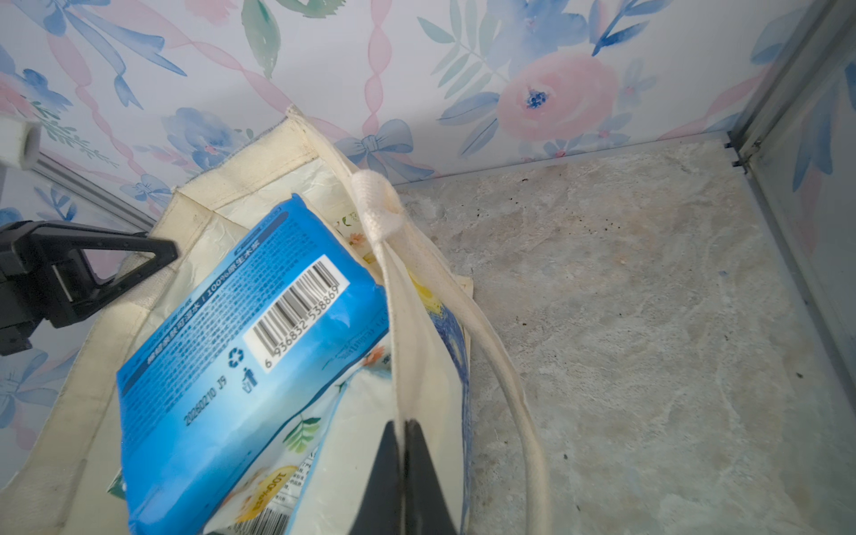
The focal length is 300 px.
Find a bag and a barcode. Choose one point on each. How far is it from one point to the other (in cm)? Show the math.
Bag: at (55, 498), depth ≈ 19.6 cm
Barcode: at (307, 298), depth ≈ 14.2 cm
Gap in the image plane ≈ 22.5 cm
Depth gap = 19.6 − 14.2 = 5.4 cm
Distance = √(gap in the image plane² + depth gap²) = √(22.5² + 5.4²) = 23.1 cm
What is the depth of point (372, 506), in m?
0.06
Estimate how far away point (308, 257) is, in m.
0.15
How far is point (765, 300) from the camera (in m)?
0.30
